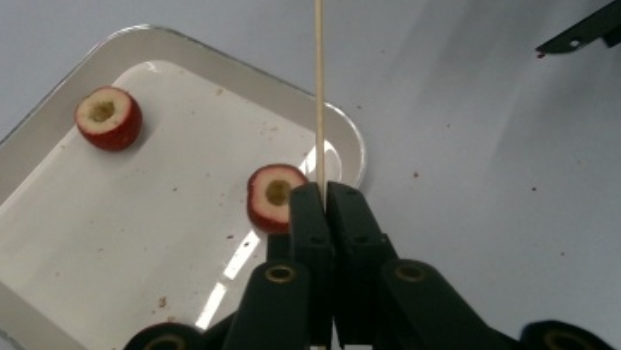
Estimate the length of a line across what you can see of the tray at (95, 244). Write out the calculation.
Physical size ≈ 15.1 cm
Edges: (15, 344), (249, 66)
Size in pixels = sqrt((249 - 15)^2 + (344 - 66)^2) = 363 px
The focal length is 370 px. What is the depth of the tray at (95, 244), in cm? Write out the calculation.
Distance from the camera = focal length * physical size / size in pixels = 370 * 15.1 / 363 = 15.4 cm
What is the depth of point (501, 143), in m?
0.179
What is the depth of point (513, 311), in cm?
15.1
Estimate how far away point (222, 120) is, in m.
0.188
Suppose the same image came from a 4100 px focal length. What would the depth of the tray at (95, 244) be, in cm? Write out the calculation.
Distance from the camera = focal length * physical size / size in pixels = 4100 * 15.1 / 363 = 170.6 cm
